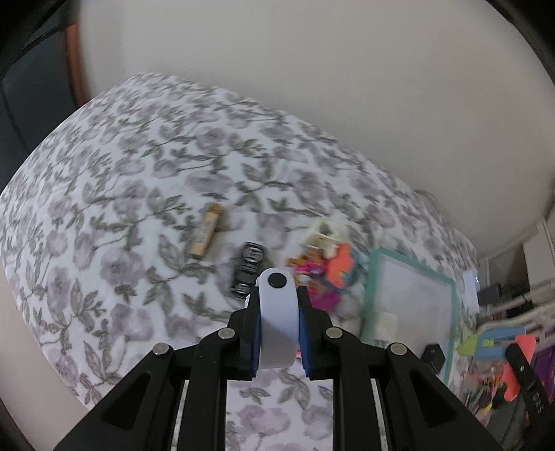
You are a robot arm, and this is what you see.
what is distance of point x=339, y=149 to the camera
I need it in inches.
Close to 17.3 inches.
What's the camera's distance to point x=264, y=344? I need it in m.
Depth: 0.090 metres.
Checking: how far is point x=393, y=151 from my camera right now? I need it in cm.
About 43.5 centimetres.
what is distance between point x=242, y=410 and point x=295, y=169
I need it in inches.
Straight line: 15.4 inches.
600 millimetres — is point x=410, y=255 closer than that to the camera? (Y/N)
Y
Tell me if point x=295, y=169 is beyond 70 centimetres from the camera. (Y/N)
N
